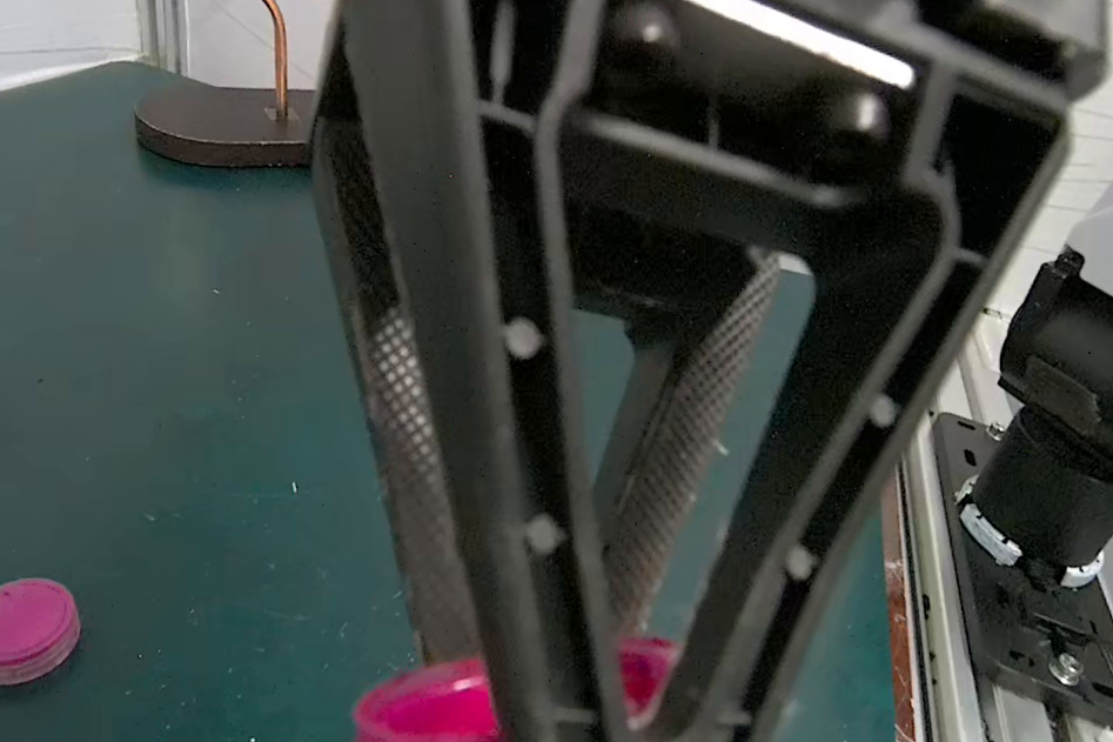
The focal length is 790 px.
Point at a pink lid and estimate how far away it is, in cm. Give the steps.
Pixel: (18, 629)
Opposite edges: (3, 584), (34, 677)
Size in the image = sqrt((34 - 3)^2 + (677 - 584)^2) = 98 px
Physical size: about 3.4 cm
Distance = focal length * physical size / size in the image = 790 * 3.4 / 98 = 27.4 cm
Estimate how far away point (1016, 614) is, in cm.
36.7
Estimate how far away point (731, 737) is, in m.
0.080
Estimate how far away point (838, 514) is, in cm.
8.3
